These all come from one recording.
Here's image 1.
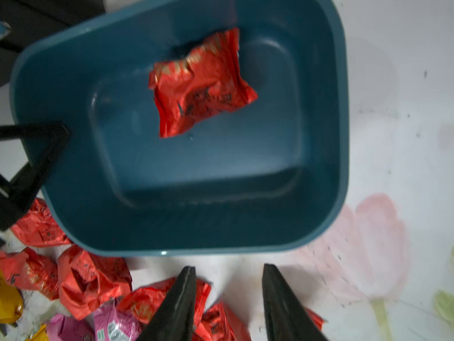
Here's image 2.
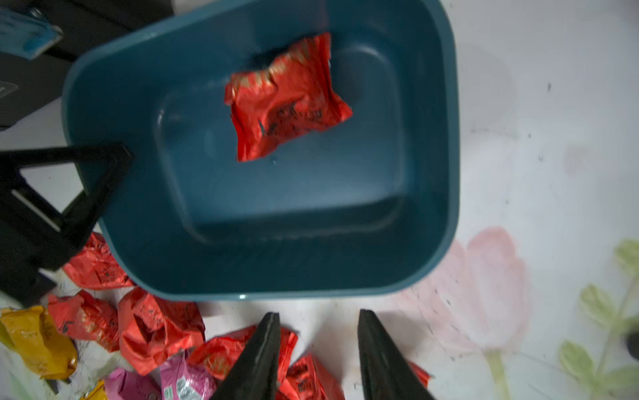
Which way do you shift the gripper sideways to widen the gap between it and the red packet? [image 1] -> right
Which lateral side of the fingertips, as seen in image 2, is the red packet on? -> left
